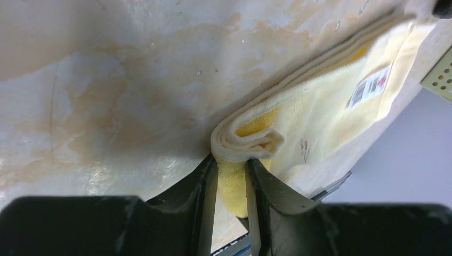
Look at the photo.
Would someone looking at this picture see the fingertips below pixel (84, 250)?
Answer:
No.
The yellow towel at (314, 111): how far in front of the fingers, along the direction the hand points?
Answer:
Around 4.1 cm.
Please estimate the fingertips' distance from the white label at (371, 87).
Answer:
Around 16.2 cm.
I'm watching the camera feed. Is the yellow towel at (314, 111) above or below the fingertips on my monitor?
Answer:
Above.
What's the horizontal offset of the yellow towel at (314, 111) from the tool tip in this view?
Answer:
Right 6.4 cm.
